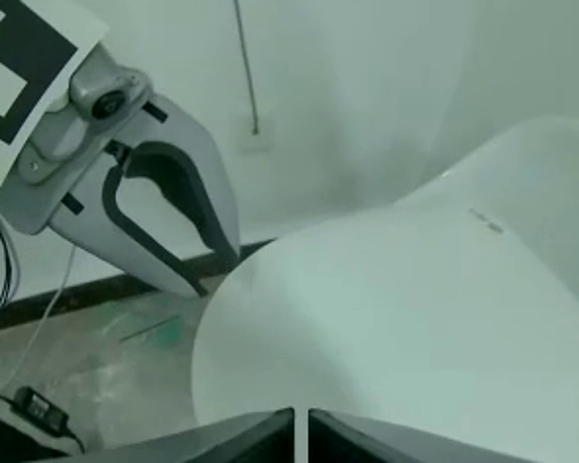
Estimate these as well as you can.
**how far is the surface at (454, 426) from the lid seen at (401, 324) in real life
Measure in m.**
Best guess: 0.104 metres.

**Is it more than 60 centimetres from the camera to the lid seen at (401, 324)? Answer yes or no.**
No

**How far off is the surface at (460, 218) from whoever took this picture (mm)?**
Looks like 363 millimetres.

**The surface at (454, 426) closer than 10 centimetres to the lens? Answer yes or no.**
No

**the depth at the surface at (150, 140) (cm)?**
Somewhere near 15.6 centimetres.

